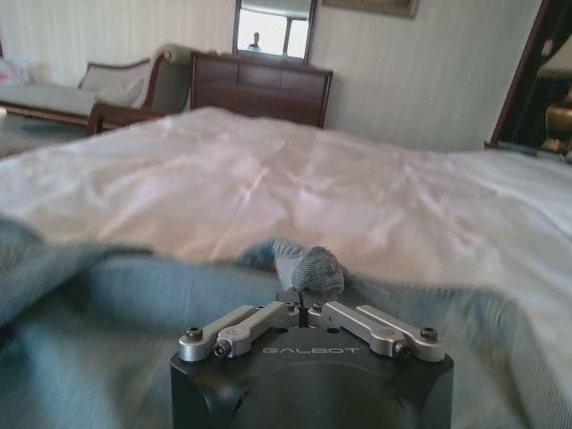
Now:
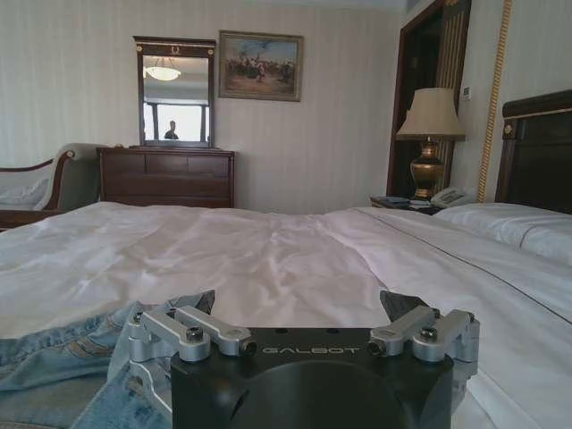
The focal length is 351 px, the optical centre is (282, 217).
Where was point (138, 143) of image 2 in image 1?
[230, 51]
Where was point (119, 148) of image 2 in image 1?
[213, 55]
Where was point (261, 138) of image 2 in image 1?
[361, 59]
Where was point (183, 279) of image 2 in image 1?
[349, 205]
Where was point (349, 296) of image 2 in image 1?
[555, 258]
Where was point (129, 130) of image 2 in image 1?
[222, 36]
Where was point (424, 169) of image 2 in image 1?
[567, 116]
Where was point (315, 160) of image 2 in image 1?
[418, 91]
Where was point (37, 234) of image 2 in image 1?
[167, 132]
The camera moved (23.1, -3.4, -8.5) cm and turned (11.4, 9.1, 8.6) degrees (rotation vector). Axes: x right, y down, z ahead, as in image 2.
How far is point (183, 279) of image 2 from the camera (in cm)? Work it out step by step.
Match in image 1: (349, 205)
Lens distortion: small
Corrected for the turn = (349, 205) rotated by (-11.4, -9.1, -8.6) degrees = (296, 269)
Shift in x = 296 - 183 = 113 px
Pixels from centre = 296 - 282 = 14 px
Depth = (focal length * move right - pixels from centre * move ahead) / shift = (351 * 23.1 - 14 * (-8.5)) / 113 = (8108.1 - (-119)) / 113 = 8227.1 / 113 = 72.8 cm
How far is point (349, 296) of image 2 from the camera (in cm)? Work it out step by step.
Match in image 1: (555, 258)
Lens distortion: small
Corrected for the turn = (555, 258) rotated by (-11.4, -9.1, -8.6) degrees = (489, 288)
Shift in x = 489 - 349 = 140 px
Pixels from centre = 489 - 282 = 207 px
Depth = (focal length * move right - pixels from centre * move ahead) / shift = (351 * 23.1 - 207 * (-8.5)) / 140 = (8108.1 - (-1759.5)) / 140 = 9867.6 / 140 = 70.5 cm
